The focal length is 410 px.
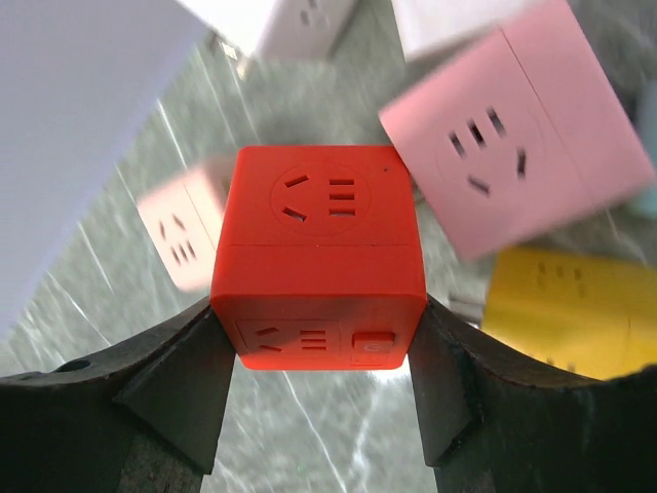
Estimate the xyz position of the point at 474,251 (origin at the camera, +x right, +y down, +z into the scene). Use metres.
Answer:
(0.045, 0.002, 0.131)

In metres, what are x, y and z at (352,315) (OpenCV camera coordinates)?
(0.005, 0.021, 0.116)

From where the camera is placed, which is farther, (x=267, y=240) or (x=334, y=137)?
(x=334, y=137)

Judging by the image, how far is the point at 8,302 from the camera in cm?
40.4

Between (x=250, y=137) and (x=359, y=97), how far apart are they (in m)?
0.070

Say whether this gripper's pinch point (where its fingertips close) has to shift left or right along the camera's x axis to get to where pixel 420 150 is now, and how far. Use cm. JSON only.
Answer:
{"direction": "right", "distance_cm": 3.2}

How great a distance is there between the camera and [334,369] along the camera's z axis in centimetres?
14.8

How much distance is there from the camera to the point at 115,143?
26.9cm

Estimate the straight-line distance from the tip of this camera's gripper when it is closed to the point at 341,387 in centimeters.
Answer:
13.8

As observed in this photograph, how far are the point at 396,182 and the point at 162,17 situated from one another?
0.158 meters

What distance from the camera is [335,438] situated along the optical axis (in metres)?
0.283

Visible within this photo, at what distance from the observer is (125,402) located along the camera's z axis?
0.069m

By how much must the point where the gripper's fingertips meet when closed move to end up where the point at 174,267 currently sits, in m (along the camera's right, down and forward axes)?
(-0.078, -0.007, 0.058)

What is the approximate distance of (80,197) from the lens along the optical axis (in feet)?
0.999

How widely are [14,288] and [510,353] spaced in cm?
45.3

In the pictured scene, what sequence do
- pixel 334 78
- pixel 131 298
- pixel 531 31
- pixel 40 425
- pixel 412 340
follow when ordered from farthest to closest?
pixel 131 298 → pixel 334 78 → pixel 412 340 → pixel 531 31 → pixel 40 425

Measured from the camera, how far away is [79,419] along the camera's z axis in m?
0.057

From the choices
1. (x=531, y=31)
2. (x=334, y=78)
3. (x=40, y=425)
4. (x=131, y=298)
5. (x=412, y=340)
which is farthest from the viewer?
(x=131, y=298)

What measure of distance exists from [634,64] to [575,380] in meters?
0.136

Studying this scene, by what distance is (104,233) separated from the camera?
1.055 feet

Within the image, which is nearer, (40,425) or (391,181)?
(40,425)

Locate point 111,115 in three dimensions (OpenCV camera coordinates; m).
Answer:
(-0.136, -0.078, 0.242)

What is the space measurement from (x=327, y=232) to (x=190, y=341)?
47 mm

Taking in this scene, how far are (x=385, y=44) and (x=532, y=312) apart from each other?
0.424 feet

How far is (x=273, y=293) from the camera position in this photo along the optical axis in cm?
10.8

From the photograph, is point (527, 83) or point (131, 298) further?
point (131, 298)

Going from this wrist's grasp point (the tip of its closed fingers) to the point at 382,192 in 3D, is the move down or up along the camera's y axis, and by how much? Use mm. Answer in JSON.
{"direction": "up", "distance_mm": 35}
